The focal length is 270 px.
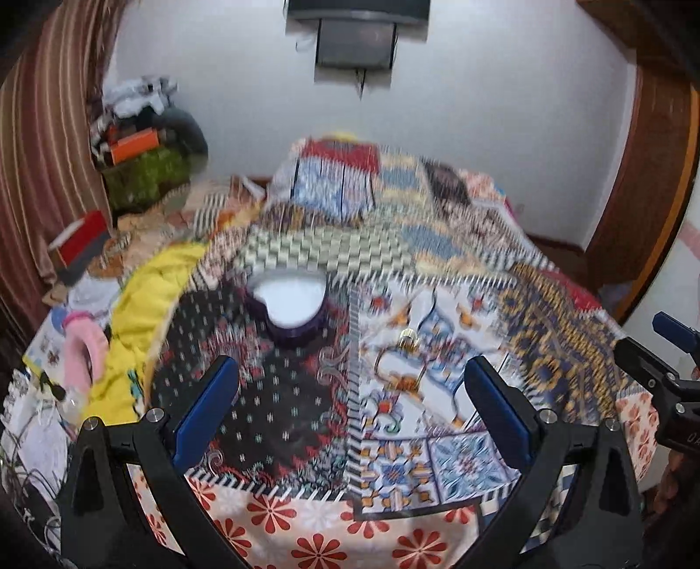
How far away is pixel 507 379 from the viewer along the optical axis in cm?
25.5

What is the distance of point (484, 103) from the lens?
116.5 cm

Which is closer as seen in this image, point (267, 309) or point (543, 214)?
point (267, 309)

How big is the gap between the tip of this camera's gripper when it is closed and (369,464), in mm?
122

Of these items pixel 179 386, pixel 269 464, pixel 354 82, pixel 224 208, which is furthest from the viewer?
pixel 354 82

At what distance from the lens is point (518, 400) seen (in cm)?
7.3

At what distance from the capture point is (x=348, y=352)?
275mm

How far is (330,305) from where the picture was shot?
33.0cm

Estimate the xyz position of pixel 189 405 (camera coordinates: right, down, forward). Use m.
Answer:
(-0.054, 0.041, 0.071)

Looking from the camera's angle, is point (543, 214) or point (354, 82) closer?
point (354, 82)

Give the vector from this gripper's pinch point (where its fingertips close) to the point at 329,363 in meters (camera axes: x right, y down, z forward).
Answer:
(-0.022, 0.047, 0.131)

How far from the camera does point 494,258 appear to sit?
477mm

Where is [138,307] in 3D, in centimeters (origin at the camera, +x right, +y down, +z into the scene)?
(-35.0, 4.1, 33.7)

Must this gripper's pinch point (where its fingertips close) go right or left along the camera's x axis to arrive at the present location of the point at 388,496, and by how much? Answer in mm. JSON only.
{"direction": "right", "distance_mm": 29}

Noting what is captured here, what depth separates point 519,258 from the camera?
0.55m

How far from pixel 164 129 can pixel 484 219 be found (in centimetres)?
159.5

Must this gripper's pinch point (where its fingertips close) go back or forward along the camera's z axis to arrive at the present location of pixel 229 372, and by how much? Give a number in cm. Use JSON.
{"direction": "back", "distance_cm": 3.3}

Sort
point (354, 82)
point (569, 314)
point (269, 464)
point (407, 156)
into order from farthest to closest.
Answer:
point (354, 82) > point (407, 156) > point (569, 314) > point (269, 464)

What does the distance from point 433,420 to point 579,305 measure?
302 millimetres

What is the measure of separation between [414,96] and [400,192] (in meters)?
0.95

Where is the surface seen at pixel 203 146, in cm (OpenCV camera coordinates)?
(-91.7, -83.9, 132.5)

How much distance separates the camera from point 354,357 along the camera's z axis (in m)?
0.27

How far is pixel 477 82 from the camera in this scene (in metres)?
1.08

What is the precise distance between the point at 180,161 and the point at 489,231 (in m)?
1.69

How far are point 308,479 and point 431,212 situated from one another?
2.135 ft

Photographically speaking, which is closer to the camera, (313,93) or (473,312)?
(473,312)

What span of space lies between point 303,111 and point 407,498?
1.62 metres
